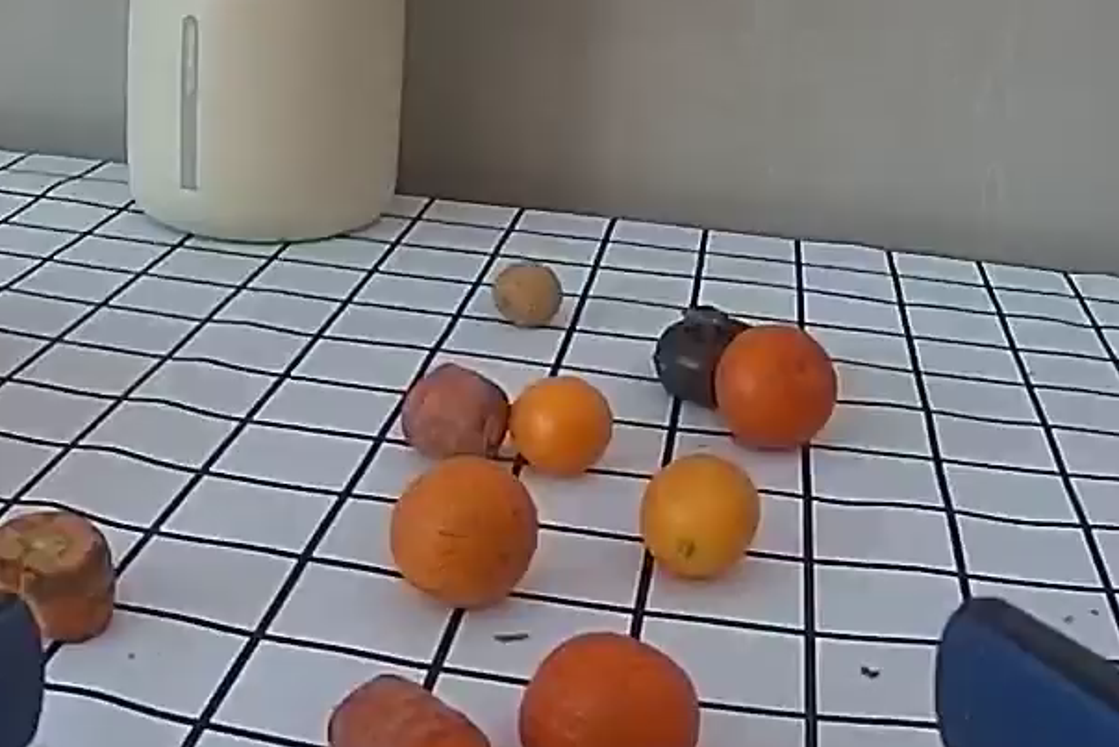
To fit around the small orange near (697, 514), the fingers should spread 35 millimeters.
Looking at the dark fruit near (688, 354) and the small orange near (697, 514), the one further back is the dark fruit.
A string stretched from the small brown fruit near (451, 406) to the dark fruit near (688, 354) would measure 105 millimeters.
